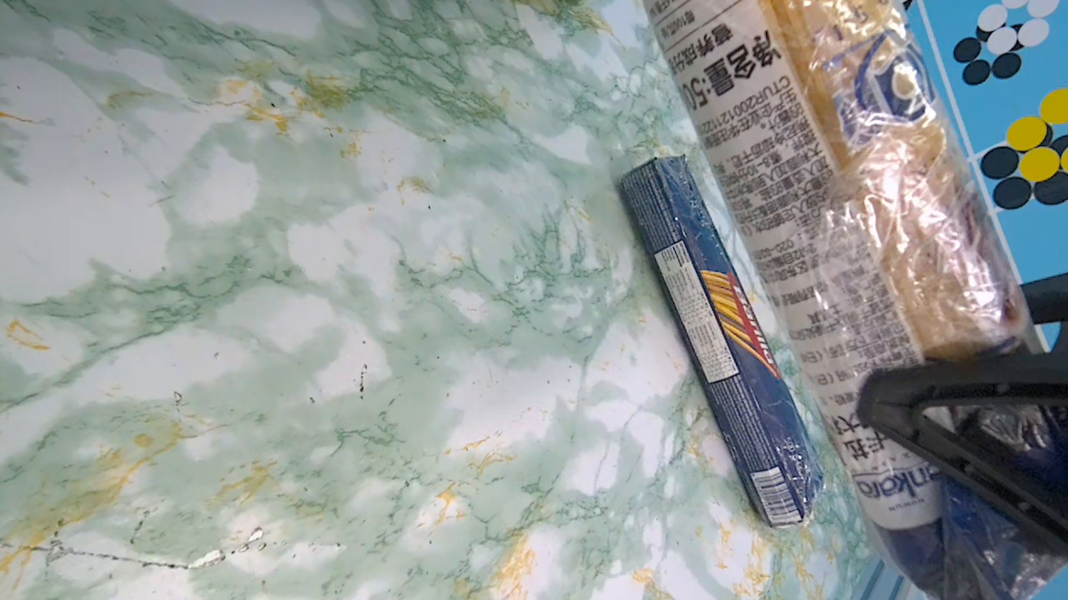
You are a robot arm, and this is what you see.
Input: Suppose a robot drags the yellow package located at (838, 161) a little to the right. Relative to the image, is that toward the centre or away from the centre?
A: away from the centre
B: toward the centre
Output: A: away from the centre
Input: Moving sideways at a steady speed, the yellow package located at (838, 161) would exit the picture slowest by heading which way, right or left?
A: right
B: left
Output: B: left
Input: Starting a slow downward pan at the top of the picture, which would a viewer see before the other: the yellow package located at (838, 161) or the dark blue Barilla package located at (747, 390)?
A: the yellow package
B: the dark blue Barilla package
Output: A: the yellow package
